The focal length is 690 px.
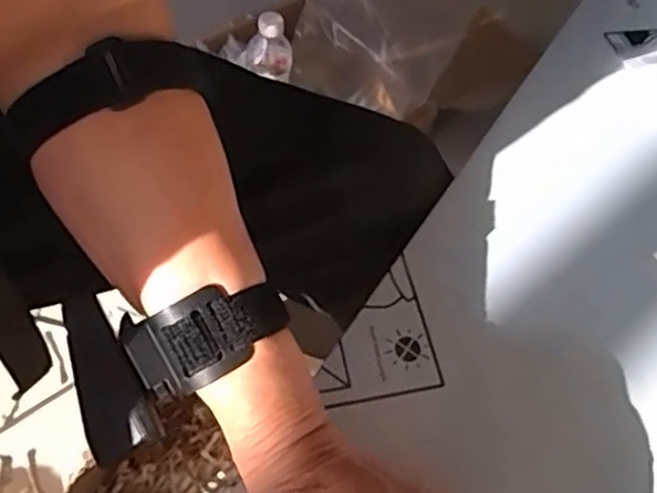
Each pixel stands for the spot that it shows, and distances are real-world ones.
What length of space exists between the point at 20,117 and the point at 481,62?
3.799 ft

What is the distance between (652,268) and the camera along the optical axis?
416 millimetres

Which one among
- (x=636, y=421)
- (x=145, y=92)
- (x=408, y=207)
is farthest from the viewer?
(x=408, y=207)

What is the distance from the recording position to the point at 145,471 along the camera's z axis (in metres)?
0.71

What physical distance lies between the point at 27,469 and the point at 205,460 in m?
0.20

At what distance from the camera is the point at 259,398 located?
287mm

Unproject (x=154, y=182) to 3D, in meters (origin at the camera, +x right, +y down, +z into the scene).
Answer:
(-0.070, -0.027, 0.280)

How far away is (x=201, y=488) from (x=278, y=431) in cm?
45.1

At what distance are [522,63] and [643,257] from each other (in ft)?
2.94

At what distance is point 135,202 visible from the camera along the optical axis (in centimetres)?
28.1

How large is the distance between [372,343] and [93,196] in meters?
0.17

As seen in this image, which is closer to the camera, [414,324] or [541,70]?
[414,324]

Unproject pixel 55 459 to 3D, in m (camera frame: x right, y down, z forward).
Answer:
(-0.287, 0.220, 0.777)

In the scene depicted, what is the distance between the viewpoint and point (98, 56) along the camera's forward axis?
0.27 meters

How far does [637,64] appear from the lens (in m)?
0.50

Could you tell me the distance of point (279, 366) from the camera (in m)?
0.29

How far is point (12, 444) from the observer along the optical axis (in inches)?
30.67

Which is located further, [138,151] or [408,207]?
[408,207]

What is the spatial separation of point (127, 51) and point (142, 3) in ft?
0.07

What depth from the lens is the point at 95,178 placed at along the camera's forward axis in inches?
10.94

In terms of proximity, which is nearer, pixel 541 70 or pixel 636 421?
pixel 636 421

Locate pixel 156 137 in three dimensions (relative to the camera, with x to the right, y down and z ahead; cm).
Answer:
(-6.9, -4.5, 27.8)

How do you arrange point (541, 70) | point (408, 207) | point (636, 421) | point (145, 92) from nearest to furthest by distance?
point (145, 92) < point (636, 421) < point (408, 207) < point (541, 70)
